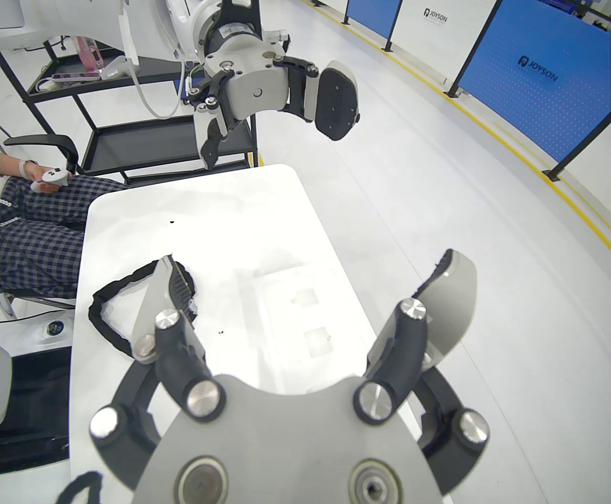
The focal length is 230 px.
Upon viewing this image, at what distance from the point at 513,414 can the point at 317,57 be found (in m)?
3.565

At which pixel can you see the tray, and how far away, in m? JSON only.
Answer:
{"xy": [286, 287], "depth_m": 0.494}

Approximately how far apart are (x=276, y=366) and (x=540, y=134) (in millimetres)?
3005

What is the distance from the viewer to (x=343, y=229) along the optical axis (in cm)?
137.3

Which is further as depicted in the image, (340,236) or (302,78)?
(340,236)

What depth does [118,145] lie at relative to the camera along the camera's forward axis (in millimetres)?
1020

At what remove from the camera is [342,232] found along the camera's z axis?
136.5 cm

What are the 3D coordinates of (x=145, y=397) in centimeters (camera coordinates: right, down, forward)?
(-5.2, 5.3, 7.3)

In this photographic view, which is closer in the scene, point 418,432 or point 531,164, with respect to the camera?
point 418,432

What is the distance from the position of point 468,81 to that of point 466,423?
3445mm

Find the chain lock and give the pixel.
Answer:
(98, 310)

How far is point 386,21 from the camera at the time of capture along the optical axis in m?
2.947

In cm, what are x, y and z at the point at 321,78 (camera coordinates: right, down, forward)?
(1.8, -13.0, 17.7)

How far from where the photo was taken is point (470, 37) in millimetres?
2152

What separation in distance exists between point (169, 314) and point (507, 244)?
6.406 feet

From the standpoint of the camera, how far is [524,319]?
3.736 feet

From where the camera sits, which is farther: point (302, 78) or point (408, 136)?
point (408, 136)

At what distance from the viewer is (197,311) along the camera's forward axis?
482 mm

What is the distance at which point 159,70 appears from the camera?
30.04 inches
